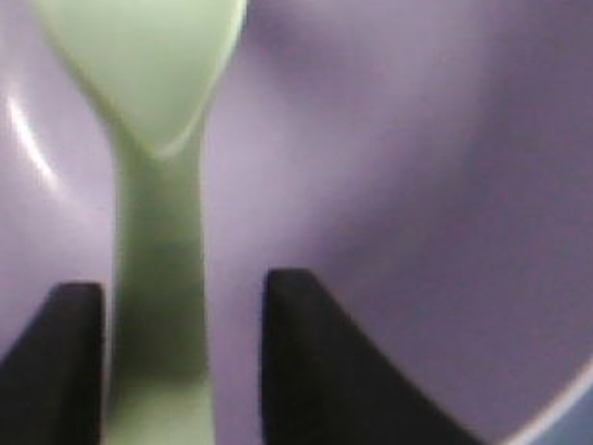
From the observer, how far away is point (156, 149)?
0.118 m

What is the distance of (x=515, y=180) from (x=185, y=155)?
0.084 m

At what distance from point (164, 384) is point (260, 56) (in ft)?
0.317

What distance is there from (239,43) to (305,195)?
0.111ft

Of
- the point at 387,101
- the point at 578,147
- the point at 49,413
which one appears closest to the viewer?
the point at 49,413

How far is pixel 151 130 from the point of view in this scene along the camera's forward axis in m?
0.119

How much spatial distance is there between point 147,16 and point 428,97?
0.084 metres

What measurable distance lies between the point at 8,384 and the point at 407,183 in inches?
4.74

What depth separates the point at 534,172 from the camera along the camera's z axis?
0.181 meters

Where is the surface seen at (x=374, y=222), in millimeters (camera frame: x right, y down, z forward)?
(16, 0, 198)

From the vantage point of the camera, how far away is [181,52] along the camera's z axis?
12.4 centimetres

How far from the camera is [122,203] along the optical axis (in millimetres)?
121

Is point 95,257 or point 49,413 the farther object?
point 95,257

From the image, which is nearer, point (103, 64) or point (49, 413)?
point (49, 413)

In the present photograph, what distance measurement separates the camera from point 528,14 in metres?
0.177

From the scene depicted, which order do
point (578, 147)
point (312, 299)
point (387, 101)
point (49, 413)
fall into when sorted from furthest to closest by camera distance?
point (387, 101)
point (578, 147)
point (312, 299)
point (49, 413)

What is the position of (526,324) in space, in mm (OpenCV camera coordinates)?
(39, 17, 176)

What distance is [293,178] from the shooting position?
19.6 cm

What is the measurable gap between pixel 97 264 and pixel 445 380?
0.069 metres

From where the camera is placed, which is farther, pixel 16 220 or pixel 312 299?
pixel 16 220

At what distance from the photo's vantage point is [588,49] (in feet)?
0.554

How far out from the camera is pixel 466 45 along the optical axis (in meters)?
0.189

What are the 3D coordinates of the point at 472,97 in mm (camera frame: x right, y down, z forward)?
(34, -25, 192)
